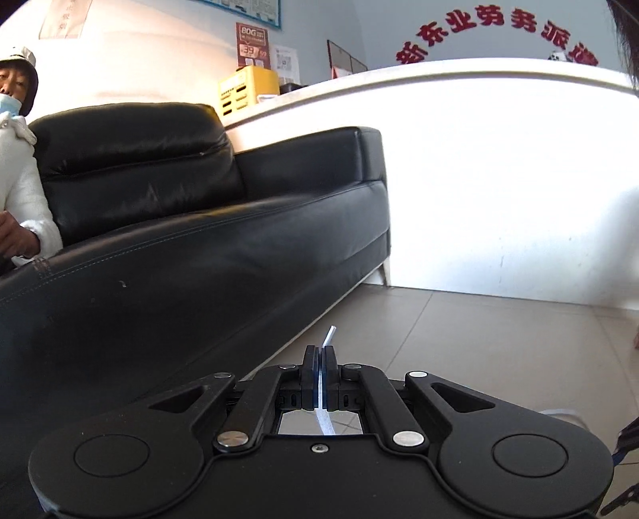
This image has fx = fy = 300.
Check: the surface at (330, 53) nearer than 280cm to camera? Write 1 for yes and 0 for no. 1
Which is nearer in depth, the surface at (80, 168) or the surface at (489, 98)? The surface at (80, 168)
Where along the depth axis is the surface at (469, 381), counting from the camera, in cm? Around 58.4cm
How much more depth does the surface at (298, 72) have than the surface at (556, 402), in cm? Around 120.3cm
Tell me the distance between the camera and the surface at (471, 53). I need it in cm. Around 204.3cm
